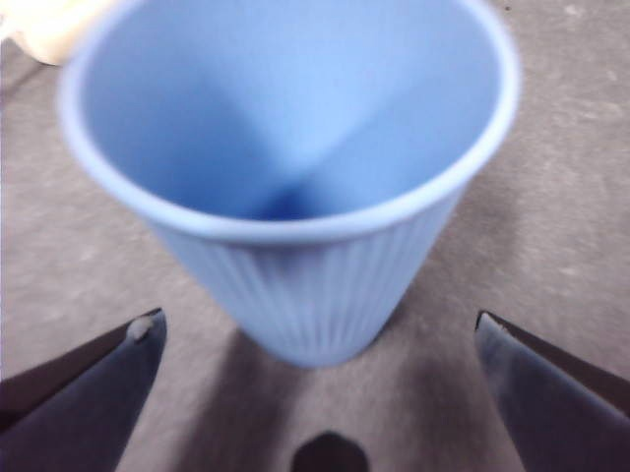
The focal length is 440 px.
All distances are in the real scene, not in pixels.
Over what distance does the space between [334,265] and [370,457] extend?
0.326ft

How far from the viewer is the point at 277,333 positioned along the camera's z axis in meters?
0.108

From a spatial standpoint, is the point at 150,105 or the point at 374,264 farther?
the point at 150,105

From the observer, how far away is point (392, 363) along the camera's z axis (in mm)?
157

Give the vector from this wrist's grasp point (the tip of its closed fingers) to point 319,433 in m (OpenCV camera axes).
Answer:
(-0.001, 0.039, 0.012)

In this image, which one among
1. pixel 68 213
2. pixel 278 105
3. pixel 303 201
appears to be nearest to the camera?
pixel 278 105

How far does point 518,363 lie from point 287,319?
5.9cm

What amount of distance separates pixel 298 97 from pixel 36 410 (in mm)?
93

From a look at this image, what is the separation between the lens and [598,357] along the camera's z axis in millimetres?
157

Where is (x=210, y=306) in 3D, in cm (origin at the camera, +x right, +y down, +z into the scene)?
(-4.4, 2.8, 17.2)

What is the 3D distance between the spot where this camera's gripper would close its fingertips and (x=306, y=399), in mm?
36

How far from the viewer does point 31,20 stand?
22.2 centimetres

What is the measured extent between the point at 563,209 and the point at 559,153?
0.111 feet

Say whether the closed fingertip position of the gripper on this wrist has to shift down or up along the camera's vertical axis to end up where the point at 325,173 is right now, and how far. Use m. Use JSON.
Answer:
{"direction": "up", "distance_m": 0.046}

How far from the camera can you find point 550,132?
0.218m

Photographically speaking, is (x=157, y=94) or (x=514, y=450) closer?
(x=157, y=94)

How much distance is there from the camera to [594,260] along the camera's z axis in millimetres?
178

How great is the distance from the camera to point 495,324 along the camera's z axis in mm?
120

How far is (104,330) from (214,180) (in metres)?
0.086

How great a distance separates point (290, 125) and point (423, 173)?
0.044 meters

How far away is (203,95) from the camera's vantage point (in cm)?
10.9

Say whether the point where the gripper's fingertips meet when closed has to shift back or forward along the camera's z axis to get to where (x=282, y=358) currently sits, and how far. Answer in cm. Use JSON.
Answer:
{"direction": "forward", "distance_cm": 2.0}

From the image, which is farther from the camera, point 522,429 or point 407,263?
point 522,429

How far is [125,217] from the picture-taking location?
19.8 centimetres

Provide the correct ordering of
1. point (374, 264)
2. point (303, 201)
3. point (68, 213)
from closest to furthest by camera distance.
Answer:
1. point (374, 264)
2. point (303, 201)
3. point (68, 213)

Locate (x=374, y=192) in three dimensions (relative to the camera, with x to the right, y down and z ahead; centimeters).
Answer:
(1.6, -1.3, 13.4)

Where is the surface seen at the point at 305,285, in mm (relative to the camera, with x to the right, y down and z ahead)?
(-3, 9, 74)
